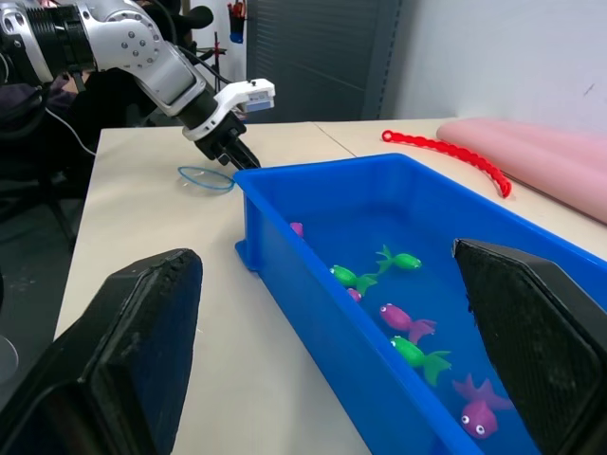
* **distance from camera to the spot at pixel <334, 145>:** 65.0 centimeters
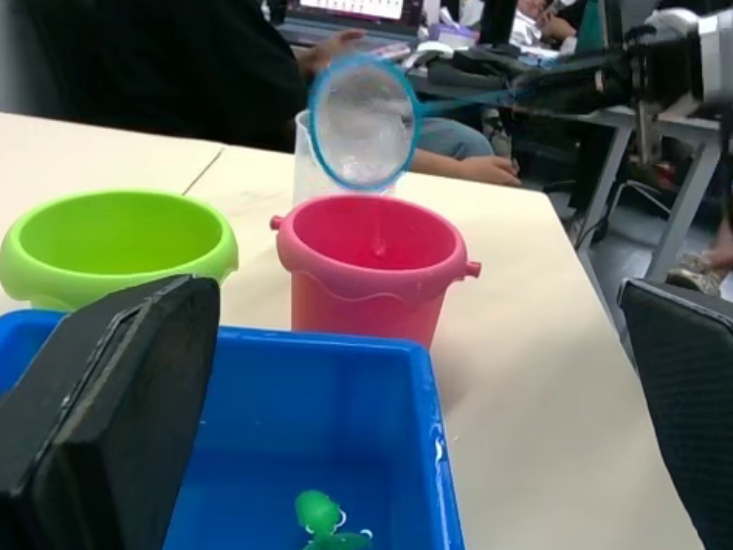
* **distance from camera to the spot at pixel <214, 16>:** 90.5 centimeters
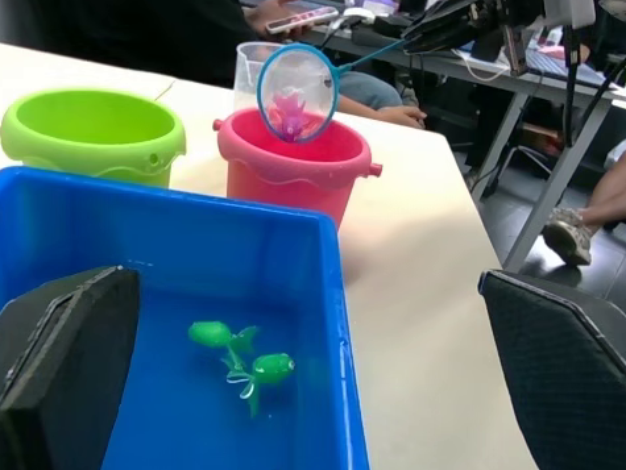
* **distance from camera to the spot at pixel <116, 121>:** 39.1 centimeters
